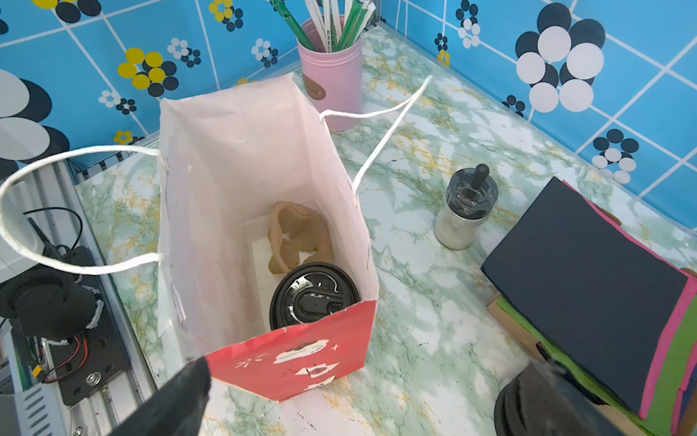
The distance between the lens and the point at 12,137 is 55.1 cm.
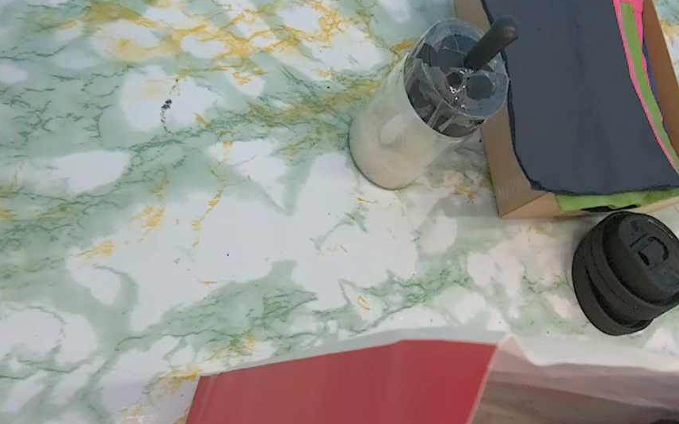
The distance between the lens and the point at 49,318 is 29.6 cm.
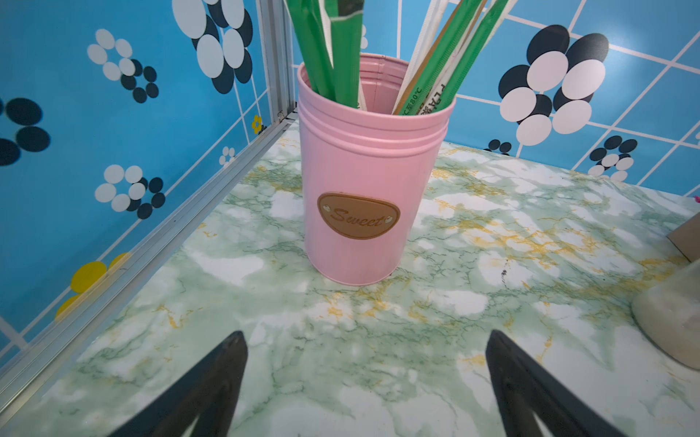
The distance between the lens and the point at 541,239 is 30.2 cm.
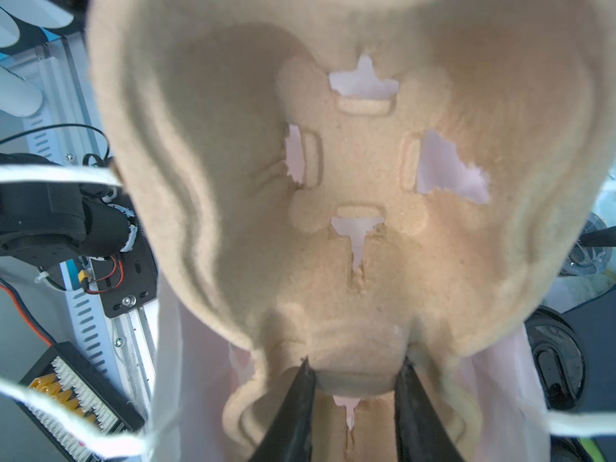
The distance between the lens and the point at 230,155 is 6.8 cm.
